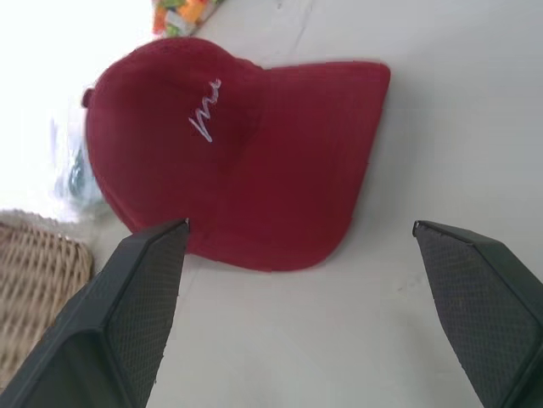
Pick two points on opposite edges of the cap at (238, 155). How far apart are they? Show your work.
Actual size ≈ 17.2 cm
Endpoints: (86, 135), (364, 172)
Size in pixels = √((364 - 86)² + (172 - 135)²) = 280 px
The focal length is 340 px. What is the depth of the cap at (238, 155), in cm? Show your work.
Depth = focal length × actual size / size in pixels = 340 × 17.2 / 280 = 20.9 cm
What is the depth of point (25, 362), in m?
0.051
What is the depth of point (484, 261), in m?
0.070
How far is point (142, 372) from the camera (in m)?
0.066
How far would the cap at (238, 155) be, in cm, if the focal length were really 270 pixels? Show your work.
Depth = focal length × actual size / size in pixels = 270 × 17.2 / 280 = 16.6 cm
